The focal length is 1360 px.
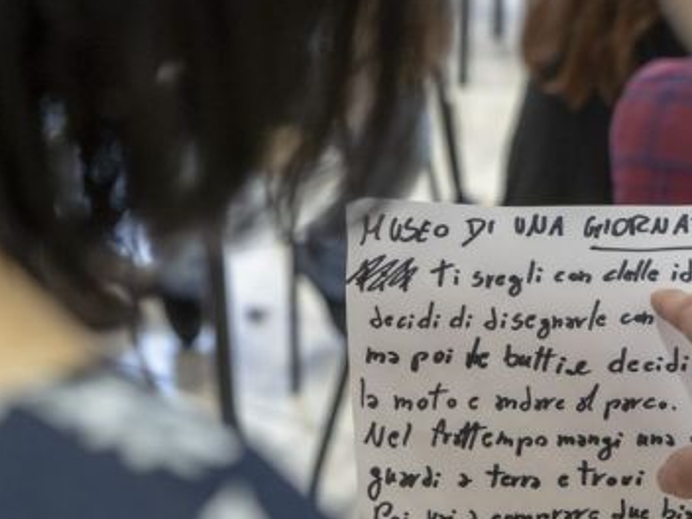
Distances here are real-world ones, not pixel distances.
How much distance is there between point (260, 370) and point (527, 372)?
1775mm

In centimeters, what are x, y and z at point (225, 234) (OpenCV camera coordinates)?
(-4, -1, 45)

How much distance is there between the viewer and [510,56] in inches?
151

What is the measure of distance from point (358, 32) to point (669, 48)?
942mm

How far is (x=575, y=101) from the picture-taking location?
1.30 m

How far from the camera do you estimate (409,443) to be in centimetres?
66

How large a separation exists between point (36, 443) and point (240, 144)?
0.10m

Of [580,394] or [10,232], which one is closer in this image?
[10,232]

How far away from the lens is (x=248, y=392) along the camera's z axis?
2.33m

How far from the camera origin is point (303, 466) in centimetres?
206

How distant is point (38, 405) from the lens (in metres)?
0.35

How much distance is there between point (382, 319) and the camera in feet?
2.14

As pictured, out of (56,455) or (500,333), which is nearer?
(56,455)

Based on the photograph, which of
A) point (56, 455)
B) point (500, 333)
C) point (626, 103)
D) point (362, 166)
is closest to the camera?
point (56, 455)

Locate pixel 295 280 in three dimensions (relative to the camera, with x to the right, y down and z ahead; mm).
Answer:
(-70, 29, 1958)

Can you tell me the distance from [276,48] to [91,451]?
0.37ft

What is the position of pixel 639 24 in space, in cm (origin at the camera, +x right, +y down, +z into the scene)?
(27, -22, 123)

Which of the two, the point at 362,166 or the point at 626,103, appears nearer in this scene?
the point at 362,166

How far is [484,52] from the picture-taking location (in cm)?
393

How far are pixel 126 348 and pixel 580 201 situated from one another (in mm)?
901

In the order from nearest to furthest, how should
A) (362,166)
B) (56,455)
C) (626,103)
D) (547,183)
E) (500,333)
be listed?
(56,455), (362,166), (500,333), (626,103), (547,183)

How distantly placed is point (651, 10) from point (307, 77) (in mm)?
903

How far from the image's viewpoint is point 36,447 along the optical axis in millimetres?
343
